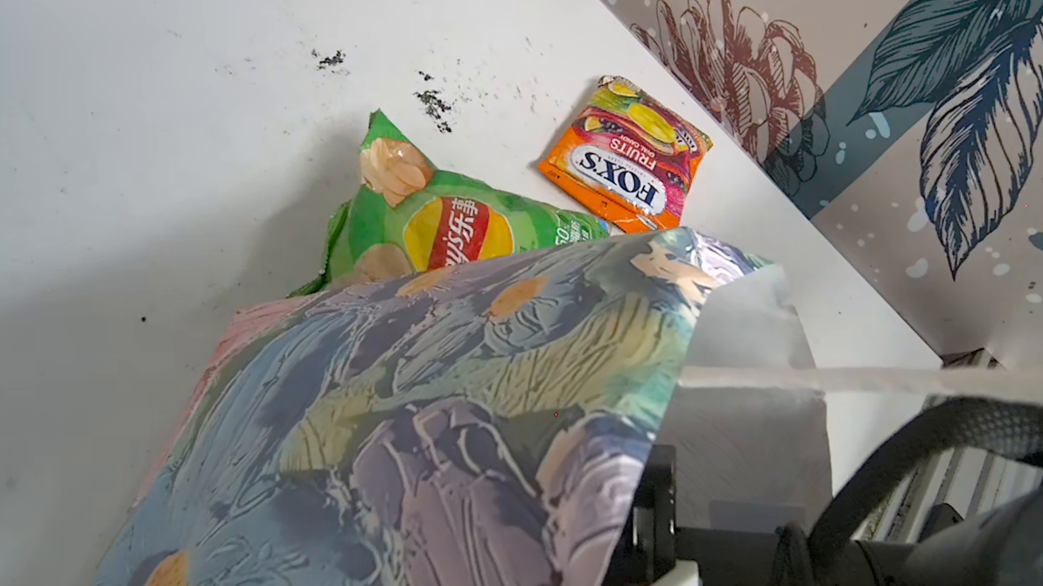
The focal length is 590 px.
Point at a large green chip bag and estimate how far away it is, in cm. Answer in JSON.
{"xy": [423, 217], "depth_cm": 39.3}
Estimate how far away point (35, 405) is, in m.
0.316
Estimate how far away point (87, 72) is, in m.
0.417
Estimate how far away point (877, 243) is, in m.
0.669
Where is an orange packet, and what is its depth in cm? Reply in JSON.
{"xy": [627, 155], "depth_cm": 53.9}
